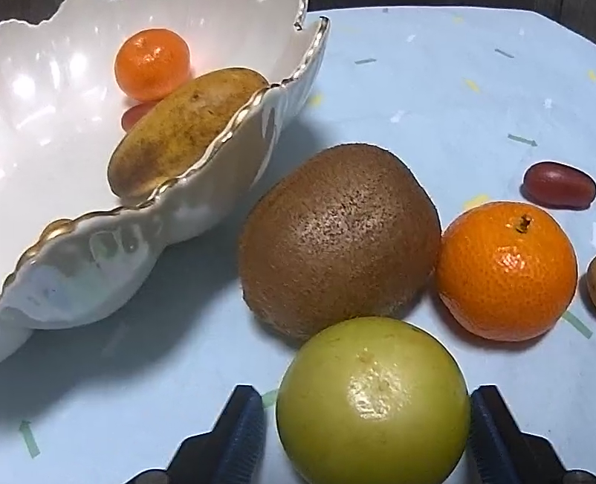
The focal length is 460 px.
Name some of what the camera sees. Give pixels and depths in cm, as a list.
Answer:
- red date (558,184): 16.9 cm
- yellow-brown oblong fruit (185,130): 16.6 cm
- small tangerine (151,63): 23.3 cm
- kiwi (339,240): 11.9 cm
- green round fruit (374,412): 8.8 cm

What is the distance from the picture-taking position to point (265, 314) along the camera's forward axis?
0.131 m

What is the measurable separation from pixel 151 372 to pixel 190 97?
10.0 centimetres

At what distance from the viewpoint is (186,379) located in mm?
141

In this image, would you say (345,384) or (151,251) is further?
(151,251)

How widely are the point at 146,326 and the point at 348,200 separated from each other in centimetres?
8.7

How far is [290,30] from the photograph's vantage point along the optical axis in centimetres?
19.8

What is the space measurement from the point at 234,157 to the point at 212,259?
0.061m

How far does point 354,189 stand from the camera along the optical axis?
0.409ft

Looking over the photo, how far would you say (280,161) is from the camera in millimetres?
213

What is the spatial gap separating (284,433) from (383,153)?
0.282ft

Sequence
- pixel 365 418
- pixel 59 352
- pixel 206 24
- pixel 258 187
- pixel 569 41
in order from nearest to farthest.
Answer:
pixel 365 418
pixel 59 352
pixel 258 187
pixel 206 24
pixel 569 41

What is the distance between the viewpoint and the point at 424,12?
0.349 meters

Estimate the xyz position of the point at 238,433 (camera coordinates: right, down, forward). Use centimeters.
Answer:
(-1.5, 4.3, 9.8)

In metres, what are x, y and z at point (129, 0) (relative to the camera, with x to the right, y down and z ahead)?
(-0.120, -0.166, 0.269)

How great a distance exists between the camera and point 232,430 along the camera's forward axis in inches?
3.84

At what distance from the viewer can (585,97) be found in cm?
23.9

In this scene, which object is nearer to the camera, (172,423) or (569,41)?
(172,423)
